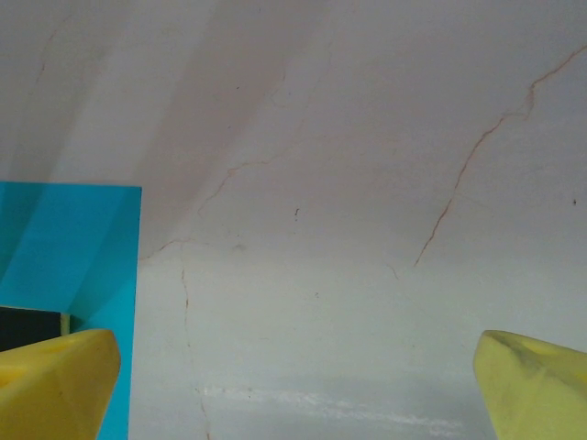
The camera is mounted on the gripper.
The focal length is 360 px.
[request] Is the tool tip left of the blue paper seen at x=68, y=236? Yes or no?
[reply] No.
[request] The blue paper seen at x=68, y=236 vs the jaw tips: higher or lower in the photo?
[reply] Higher.
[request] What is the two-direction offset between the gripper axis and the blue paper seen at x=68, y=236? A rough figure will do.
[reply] Left: 0.15 meters and down: 0.04 meters.
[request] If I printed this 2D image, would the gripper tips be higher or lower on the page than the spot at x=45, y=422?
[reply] Higher.
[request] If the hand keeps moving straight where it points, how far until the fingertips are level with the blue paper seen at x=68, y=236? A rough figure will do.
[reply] About 0.13 meters.
